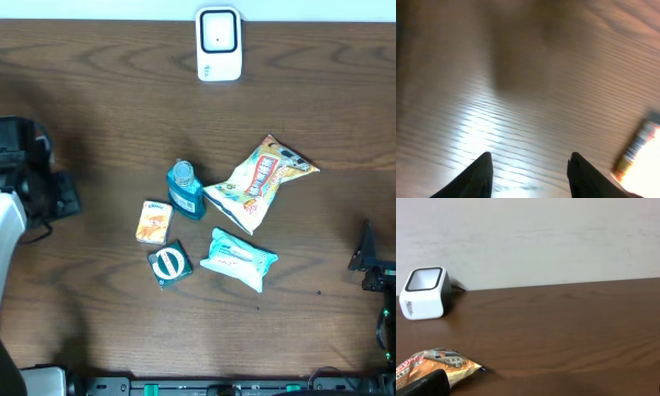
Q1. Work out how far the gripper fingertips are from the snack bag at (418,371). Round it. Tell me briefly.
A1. It measures 22 cm.

